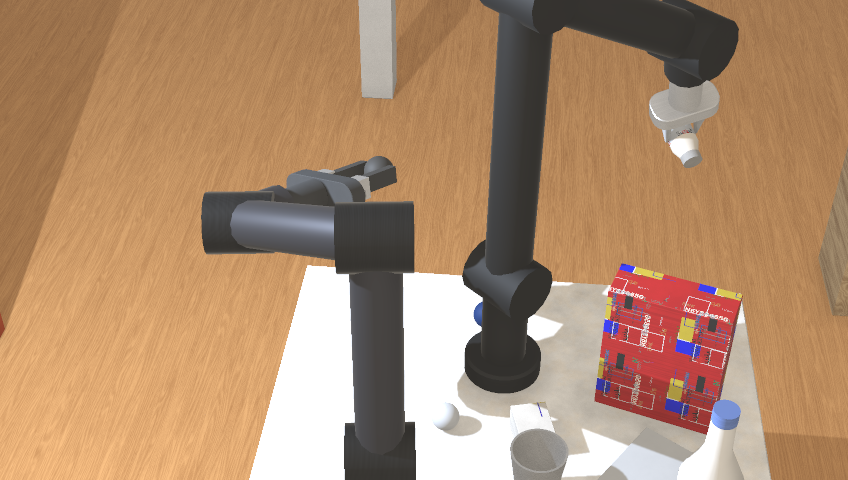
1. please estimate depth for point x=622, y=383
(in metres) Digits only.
1.72
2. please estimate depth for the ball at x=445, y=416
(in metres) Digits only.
1.70
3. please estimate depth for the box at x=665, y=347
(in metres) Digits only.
1.65
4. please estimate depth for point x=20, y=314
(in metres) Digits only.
2.93
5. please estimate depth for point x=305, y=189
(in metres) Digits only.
1.60
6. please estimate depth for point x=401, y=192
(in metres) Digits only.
3.32
